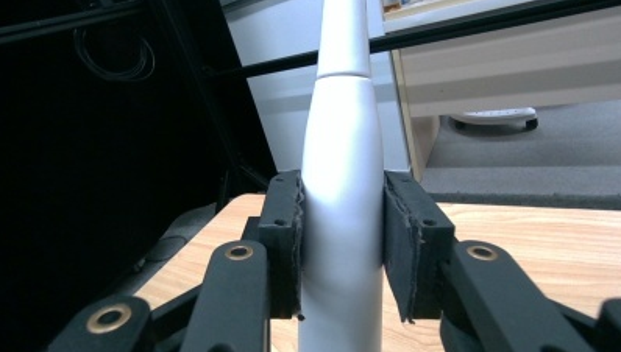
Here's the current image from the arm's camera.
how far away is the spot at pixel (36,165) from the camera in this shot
It's 0.989 m away.

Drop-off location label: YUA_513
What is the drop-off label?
YUA_513

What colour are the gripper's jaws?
The gripper's jaws are black.

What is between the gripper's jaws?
A smooth white rod-like object

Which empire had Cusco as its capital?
Cusco was the capital of the Inca Empire.

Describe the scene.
A black gripper holds a smooth, white, rod-like object upright above a light wood-grain surface. Behind it are a dark area with a coiled cable on the left, pale panels, black bars and a grey floor.

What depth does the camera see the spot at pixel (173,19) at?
About 1.116 m from the camera.

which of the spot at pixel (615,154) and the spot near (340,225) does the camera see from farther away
The spot at pixel (615,154).

